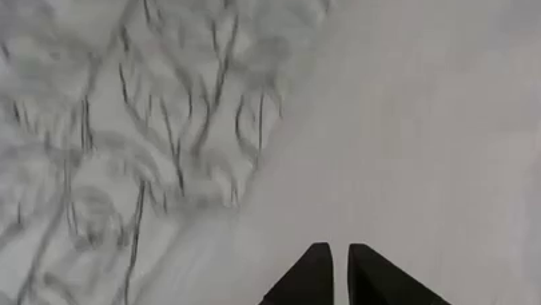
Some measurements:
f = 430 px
<question>Identify whichever of the point at 164,166 and the point at 461,131 lies farther from the camera.
(A) the point at 164,166
(B) the point at 461,131</question>
<answer>B</answer>
<question>am i right that the point at 406,39 is further from camera than the point at 143,39
(A) No
(B) Yes</question>
<answer>B</answer>
<question>Calculate the distance from the point at 143,39 to the point at 461,131.
(A) 37 centimetres
(B) 59 centimetres
(C) 23 centimetres</question>
<answer>C</answer>
<question>Estimate how far from the lens the point at 10,23 is.
(A) 44 centimetres
(B) 25 centimetres</question>
<answer>B</answer>
<question>How far are the point at 10,23 and the point at 172,195 from each other?
(A) 22 centimetres
(B) 13 centimetres</question>
<answer>B</answer>
